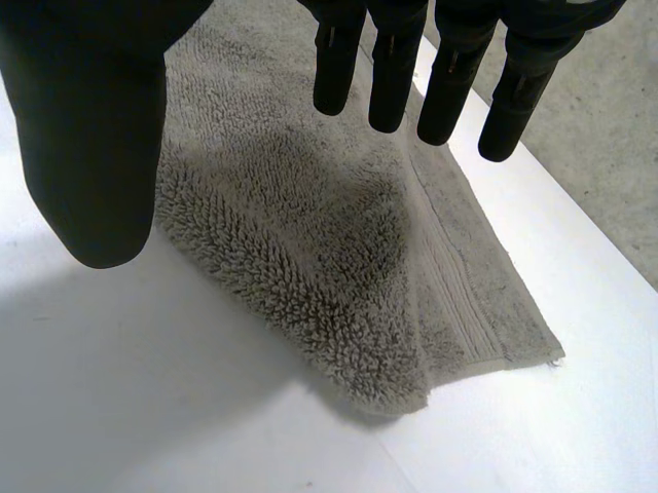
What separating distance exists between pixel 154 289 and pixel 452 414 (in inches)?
5.26

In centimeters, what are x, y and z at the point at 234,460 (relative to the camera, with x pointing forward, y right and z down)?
(11.8, -2.7, 6.4)

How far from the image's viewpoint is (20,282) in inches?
4.64

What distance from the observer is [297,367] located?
0.479ft

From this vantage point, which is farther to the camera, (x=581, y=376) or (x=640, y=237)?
(x=640, y=237)

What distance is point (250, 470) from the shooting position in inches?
4.66

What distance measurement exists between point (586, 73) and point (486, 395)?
503 mm

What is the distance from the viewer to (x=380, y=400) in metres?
0.15

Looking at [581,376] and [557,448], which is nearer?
[557,448]

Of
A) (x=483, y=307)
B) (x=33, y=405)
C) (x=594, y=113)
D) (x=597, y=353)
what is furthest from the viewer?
(x=594, y=113)

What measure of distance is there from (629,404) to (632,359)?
0.07 meters

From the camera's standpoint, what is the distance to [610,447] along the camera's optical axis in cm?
23.3

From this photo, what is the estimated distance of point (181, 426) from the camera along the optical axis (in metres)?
0.12

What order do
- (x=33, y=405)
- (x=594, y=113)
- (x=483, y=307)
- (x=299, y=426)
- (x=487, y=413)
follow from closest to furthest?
1. (x=33, y=405)
2. (x=299, y=426)
3. (x=487, y=413)
4. (x=483, y=307)
5. (x=594, y=113)

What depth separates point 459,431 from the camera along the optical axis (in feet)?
0.57

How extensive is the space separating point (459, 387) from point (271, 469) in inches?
4.01

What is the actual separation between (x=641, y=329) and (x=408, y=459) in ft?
1.22

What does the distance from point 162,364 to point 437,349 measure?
12.6cm

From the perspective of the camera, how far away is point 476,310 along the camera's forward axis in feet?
0.76

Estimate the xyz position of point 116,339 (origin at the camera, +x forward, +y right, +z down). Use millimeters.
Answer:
(121, -63, 29)

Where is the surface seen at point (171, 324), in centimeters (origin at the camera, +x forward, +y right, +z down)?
(13.2, -5.0, 2.6)

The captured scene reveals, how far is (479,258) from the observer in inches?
10.53

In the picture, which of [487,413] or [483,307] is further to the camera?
[483,307]
